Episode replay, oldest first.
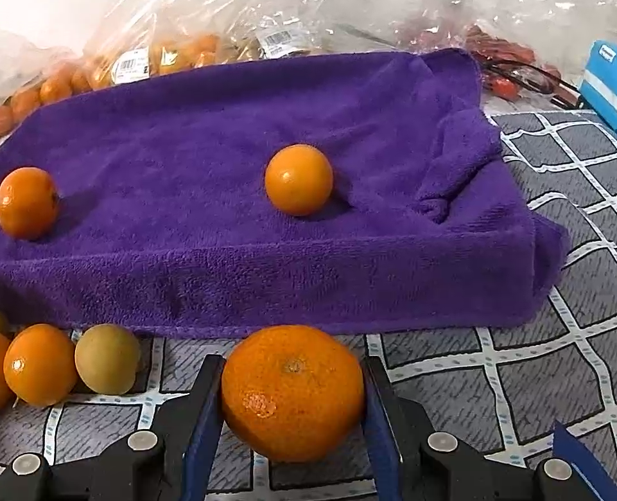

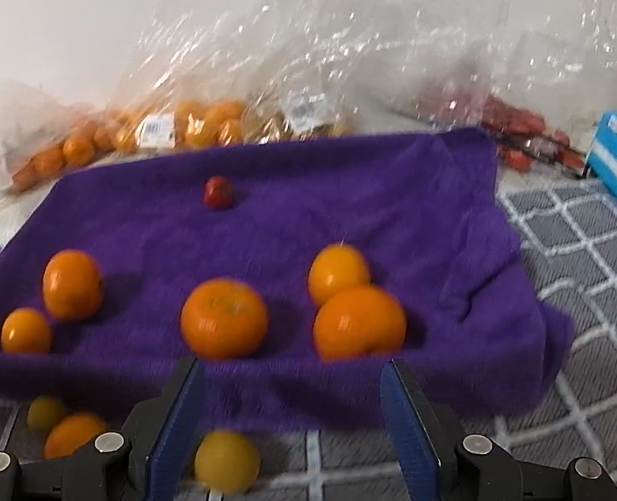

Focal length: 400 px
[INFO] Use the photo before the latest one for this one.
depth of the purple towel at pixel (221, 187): 211 millimetres
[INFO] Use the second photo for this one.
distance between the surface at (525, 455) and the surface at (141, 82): 464 millimetres
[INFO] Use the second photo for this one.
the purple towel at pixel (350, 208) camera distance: 276 millimetres
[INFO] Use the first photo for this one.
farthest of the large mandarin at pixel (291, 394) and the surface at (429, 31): The surface at (429, 31)
